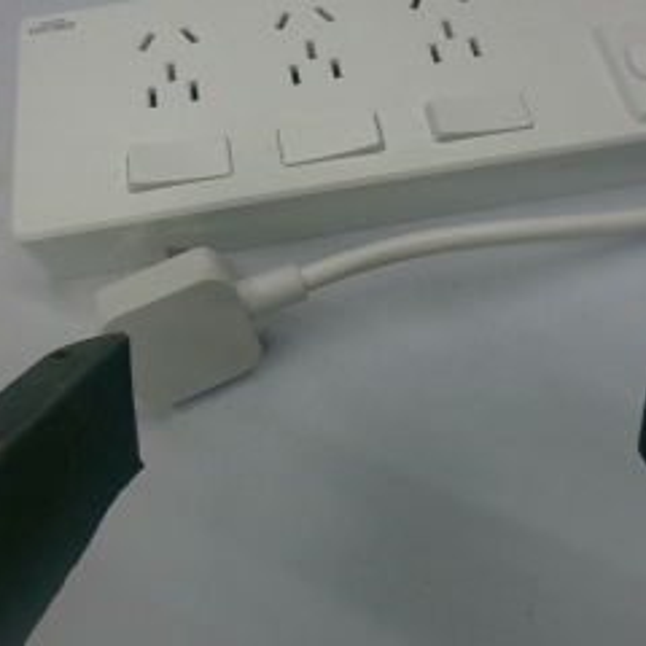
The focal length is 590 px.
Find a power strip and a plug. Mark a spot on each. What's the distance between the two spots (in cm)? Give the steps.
Power strip: pixel (257, 122), depth ≈ 17.2 cm
Plug: pixel (184, 310), depth ≈ 14.3 cm
Difference across the image ≈ 5.8 cm
Depth difference = 17.2 - 14.3 = 2.9 cm
Straight-line distance = √(difference across the image² + depth difference²) = √(5.8² + 2.9²) = 6.5 cm
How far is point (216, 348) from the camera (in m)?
0.154
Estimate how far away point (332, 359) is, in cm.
17.0
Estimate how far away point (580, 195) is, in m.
0.187
